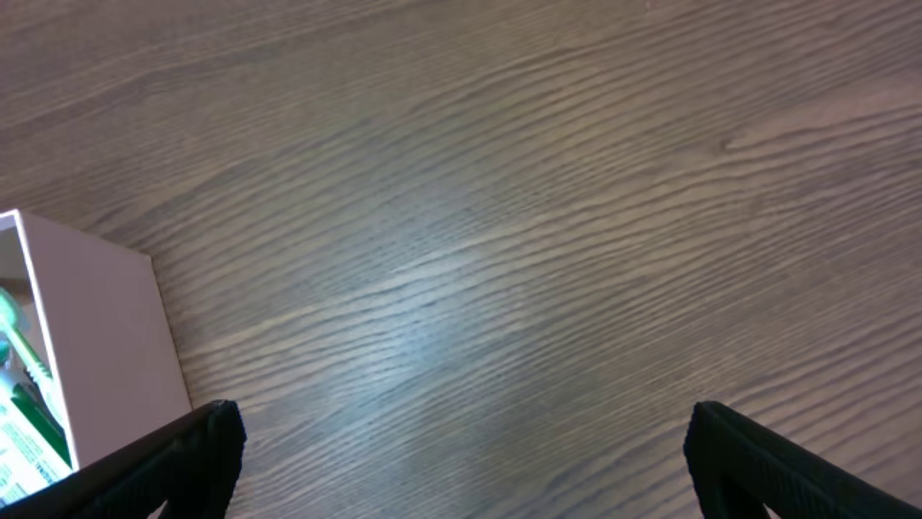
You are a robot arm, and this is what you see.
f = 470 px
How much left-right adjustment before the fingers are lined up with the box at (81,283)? Left: 0.204 m.
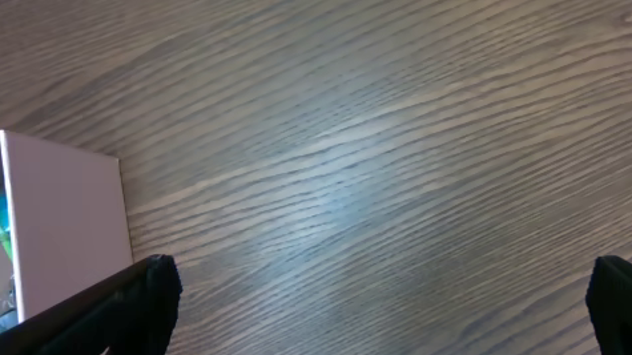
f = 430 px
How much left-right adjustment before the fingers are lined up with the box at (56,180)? Left: 0.194 m.
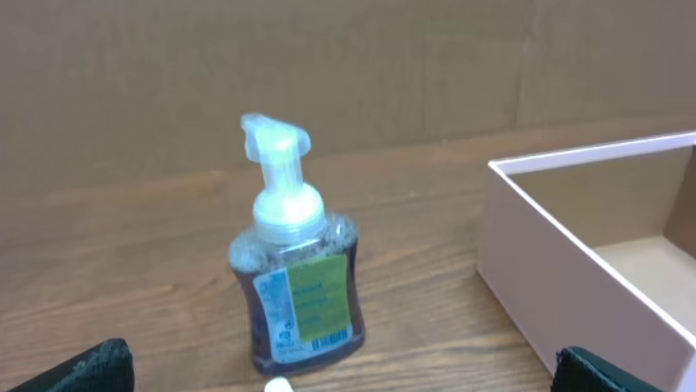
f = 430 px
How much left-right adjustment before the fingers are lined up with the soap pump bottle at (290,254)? Left: 0.033 m.
